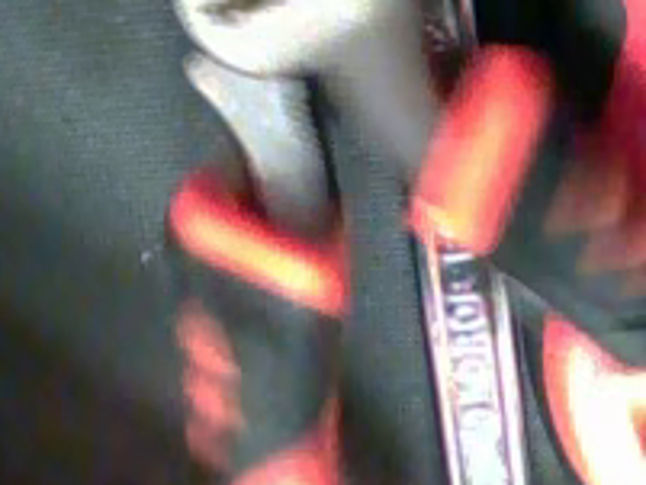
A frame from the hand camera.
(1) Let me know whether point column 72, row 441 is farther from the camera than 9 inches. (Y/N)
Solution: N.
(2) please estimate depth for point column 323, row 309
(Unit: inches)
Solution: About 4.3 inches.
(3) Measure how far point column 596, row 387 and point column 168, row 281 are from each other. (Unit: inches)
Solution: It comes to 2.1 inches.
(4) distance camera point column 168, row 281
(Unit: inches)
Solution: I'd estimate 5.2 inches.
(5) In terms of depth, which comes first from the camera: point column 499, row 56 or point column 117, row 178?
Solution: Looks like point column 499, row 56.
